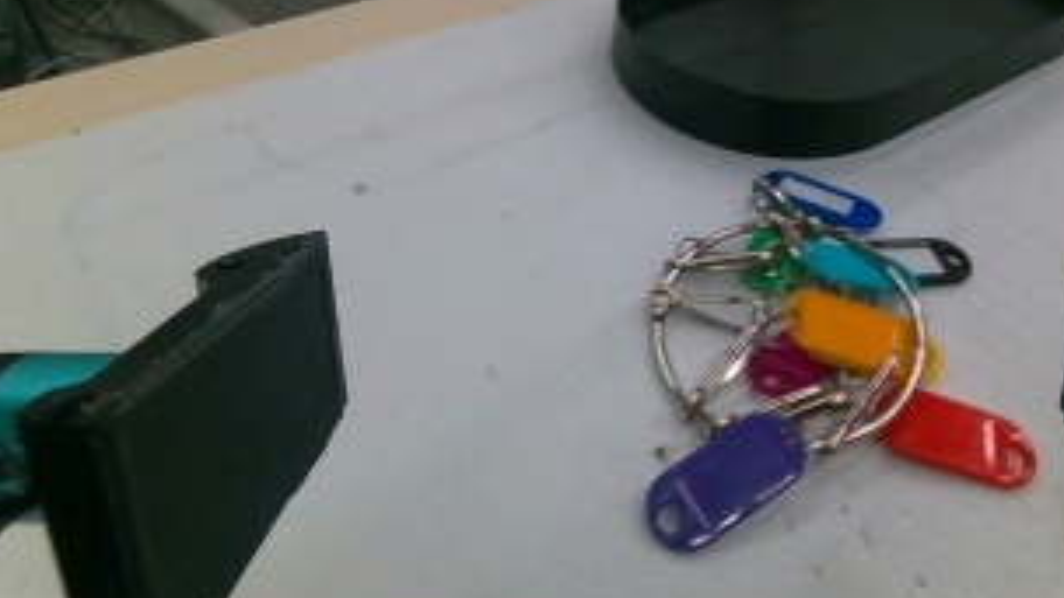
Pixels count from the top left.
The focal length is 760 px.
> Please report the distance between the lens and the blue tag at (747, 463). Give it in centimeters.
20.6
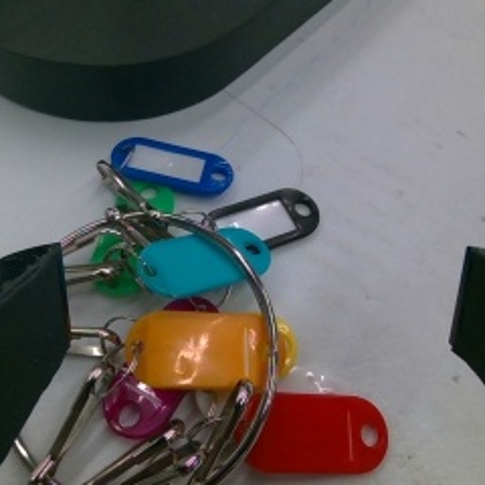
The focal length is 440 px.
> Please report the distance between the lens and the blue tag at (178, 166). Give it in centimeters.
17.4
